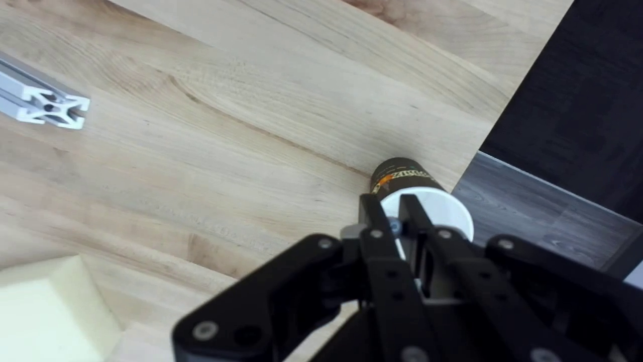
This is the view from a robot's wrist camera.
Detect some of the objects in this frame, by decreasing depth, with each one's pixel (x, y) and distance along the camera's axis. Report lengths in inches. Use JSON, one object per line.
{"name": "pale yellow foam block", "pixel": [52, 310], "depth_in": 16.9}
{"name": "aluminum extrusion profile", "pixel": [27, 94], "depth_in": 13.5}

